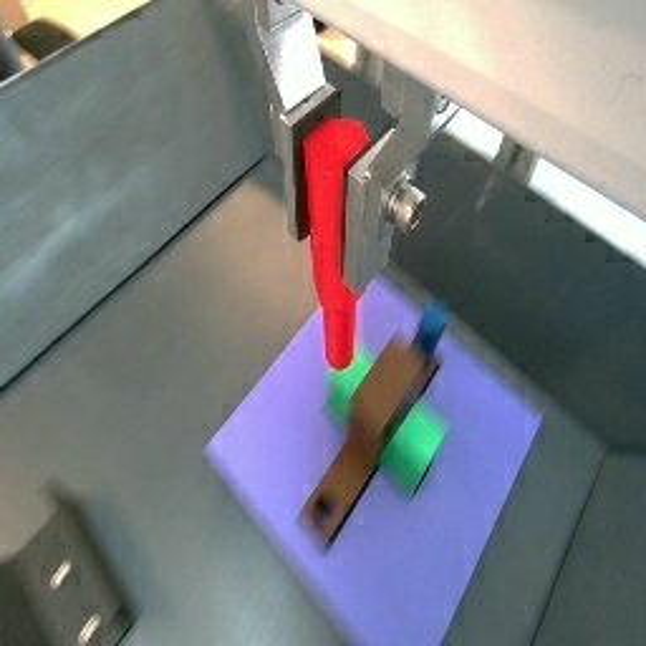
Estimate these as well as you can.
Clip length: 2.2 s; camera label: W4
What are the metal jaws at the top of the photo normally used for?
They are normally used for gripping and holding objects.
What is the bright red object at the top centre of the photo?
It is a long red peg-like piece that narrows towards its lower end.
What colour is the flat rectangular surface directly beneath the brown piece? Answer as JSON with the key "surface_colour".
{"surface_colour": "purple"}
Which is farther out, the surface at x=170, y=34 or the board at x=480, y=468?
surface at x=170, y=34
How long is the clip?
The clip is 2.2 s long.
